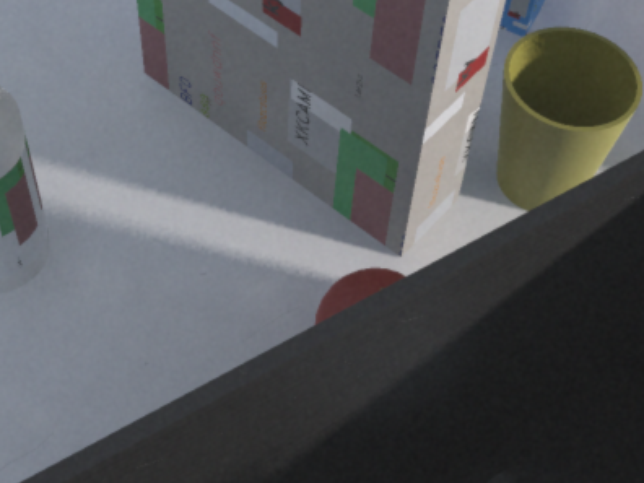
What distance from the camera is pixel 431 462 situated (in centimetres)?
57.8

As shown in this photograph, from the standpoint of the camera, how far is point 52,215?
684 millimetres

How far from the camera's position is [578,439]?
61.9 centimetres

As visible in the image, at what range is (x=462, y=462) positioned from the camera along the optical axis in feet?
1.999
